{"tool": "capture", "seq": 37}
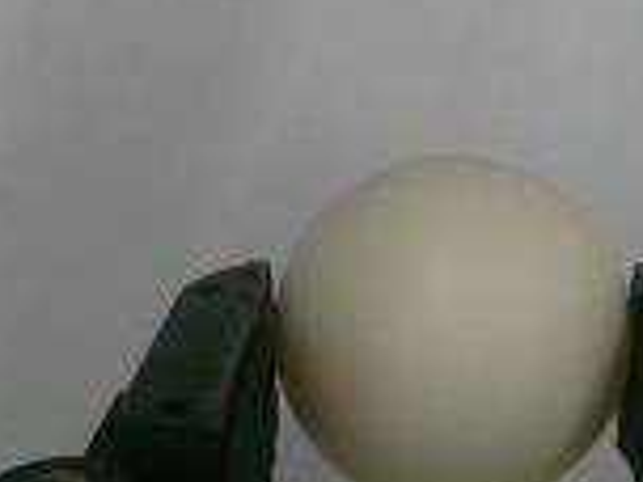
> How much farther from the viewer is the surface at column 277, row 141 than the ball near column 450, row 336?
That's about 11.1 cm.
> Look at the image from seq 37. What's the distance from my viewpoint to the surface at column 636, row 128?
Looks like 18.0 cm.
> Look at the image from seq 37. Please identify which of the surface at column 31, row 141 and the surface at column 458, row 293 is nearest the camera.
That would be the surface at column 458, row 293.
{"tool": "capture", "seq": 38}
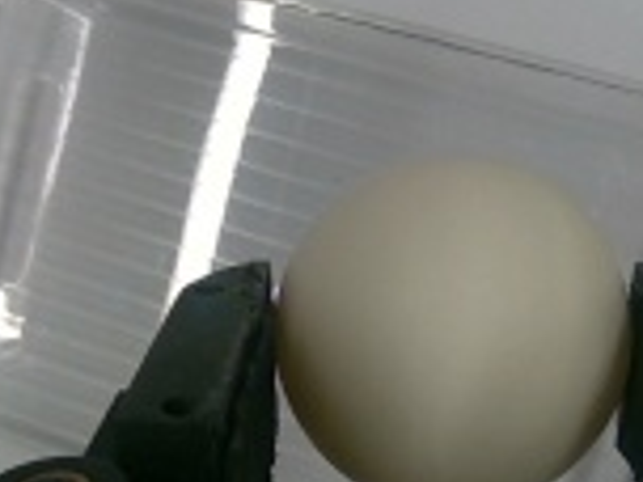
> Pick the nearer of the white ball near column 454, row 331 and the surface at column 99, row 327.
Closer: the white ball near column 454, row 331
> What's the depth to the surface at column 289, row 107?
Looks like 29.0 cm.
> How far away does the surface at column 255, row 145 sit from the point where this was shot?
Maybe 29.4 cm.
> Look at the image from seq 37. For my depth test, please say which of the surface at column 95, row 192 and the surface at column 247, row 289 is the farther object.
the surface at column 95, row 192
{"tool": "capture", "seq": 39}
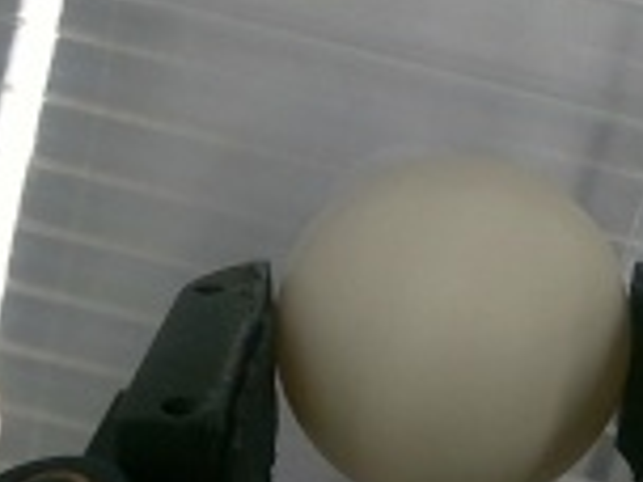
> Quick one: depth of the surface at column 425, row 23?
It's 15.2 cm away.
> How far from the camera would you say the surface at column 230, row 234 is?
Depth: 15.8 cm.
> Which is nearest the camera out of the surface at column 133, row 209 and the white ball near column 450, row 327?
The white ball near column 450, row 327 is the nearer one.
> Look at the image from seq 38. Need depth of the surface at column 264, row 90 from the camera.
Roughly 29.2 cm from the viewpoint.
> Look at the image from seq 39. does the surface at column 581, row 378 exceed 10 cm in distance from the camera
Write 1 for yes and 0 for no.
0
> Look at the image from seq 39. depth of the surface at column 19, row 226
16.0 cm, roughly.
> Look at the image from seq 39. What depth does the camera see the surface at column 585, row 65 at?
The camera is 15.1 cm from the surface at column 585, row 65.
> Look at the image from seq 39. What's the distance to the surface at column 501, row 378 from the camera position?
8.2 cm, roughly.
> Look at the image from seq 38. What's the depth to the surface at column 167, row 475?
That's 7.2 cm.
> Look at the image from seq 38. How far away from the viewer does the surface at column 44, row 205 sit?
Roughly 31.5 cm.
